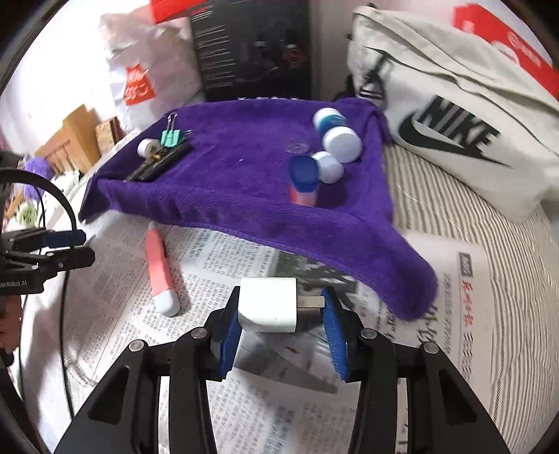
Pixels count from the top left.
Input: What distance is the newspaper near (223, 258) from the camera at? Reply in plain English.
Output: The range from the camera to the newspaper near (223, 258) is 15.1 centimetres.
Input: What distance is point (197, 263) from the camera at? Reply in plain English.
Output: The range from the camera to point (197, 263) is 15.0 centimetres.
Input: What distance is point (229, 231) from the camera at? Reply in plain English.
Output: The range from the camera to point (229, 231) is 15.5 centimetres.
